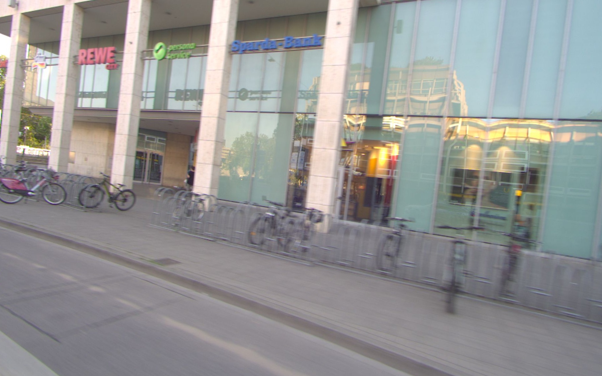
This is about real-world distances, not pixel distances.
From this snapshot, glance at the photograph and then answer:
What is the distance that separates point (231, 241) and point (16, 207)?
6.19 m

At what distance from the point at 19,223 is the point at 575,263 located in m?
15.4

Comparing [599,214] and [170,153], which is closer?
[599,214]

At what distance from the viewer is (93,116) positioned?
22.4m

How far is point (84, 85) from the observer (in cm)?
2211

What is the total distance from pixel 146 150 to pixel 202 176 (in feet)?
50.7

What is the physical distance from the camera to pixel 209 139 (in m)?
13.3

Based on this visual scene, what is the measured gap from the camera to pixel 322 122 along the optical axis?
441 inches

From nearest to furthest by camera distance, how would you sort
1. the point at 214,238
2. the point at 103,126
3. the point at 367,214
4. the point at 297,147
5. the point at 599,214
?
the point at 214,238, the point at 599,214, the point at 367,214, the point at 103,126, the point at 297,147

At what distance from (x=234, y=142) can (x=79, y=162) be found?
17.2 meters

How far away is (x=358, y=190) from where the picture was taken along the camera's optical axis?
16.8 metres

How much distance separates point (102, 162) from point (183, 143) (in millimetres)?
6170

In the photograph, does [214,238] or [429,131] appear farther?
[429,131]

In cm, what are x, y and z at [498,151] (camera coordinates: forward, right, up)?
(4621, 2807, 496)

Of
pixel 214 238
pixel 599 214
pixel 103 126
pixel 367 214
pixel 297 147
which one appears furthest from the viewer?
pixel 297 147

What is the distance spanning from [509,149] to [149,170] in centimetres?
4673

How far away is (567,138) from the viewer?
10.9 meters

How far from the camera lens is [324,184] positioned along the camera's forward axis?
11095mm

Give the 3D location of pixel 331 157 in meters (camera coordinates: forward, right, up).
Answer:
(10.99, 1.04, 0.98)

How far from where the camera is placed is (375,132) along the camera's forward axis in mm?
16550

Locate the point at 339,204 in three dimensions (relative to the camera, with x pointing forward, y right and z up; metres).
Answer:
(14.29, 1.67, -0.71)

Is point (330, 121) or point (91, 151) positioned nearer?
point (330, 121)

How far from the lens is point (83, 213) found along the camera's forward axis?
9.58 m
